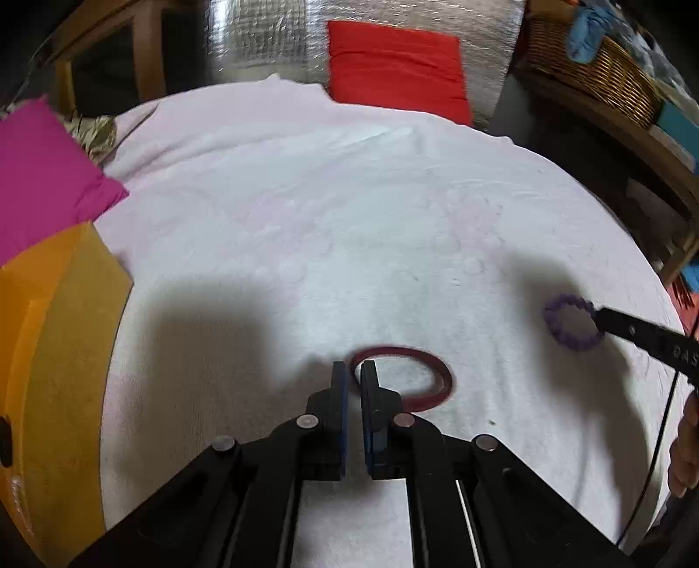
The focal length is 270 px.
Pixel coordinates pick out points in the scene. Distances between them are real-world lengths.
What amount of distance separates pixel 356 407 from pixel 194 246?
16.6 cm

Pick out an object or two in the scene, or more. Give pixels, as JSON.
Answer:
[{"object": "red bangle", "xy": [430, 365]}]

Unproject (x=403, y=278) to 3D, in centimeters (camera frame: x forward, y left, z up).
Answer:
(17.5, -3.6, 1.4)

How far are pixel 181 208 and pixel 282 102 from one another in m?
0.277

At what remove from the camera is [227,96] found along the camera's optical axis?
0.327 m

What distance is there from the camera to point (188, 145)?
1.008 ft

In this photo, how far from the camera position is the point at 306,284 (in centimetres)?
16.7

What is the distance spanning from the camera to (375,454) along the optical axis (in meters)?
0.069

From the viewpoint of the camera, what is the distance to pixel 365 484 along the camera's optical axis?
0.102m

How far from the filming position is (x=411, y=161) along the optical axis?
0.955ft

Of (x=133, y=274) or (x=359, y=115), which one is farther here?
(x=359, y=115)

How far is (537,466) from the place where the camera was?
10.1 centimetres

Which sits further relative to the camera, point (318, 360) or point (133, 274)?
point (133, 274)

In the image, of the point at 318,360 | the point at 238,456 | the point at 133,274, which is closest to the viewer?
the point at 238,456

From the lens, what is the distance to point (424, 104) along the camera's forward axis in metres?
0.524

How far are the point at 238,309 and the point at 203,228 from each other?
0.094 m

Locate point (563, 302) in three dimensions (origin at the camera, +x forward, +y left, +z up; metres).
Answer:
(0.172, -0.180, -0.002)

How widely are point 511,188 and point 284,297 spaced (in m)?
0.317
